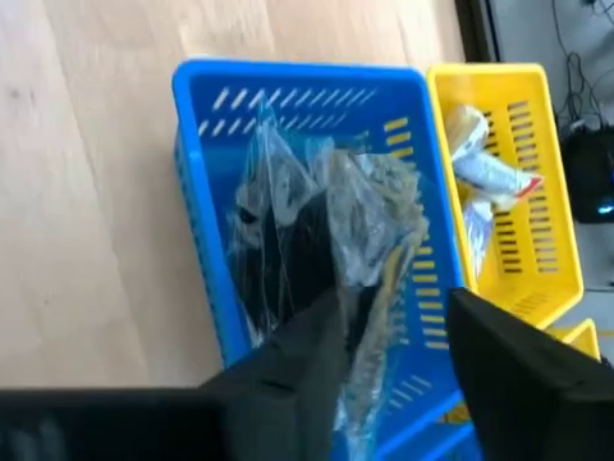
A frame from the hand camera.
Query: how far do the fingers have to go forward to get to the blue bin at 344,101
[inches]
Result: 3.8 in
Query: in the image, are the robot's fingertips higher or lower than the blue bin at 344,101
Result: lower
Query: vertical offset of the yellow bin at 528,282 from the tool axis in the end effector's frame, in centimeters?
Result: down: 7.7 cm
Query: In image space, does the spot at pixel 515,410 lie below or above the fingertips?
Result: below
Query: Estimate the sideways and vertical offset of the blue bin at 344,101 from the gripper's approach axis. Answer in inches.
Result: left: 0.6 in / up: 1.8 in
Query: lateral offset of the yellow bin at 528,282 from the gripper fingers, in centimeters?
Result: right: 11.0 cm
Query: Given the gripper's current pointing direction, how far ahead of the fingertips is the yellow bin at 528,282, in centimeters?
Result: 16.0 cm
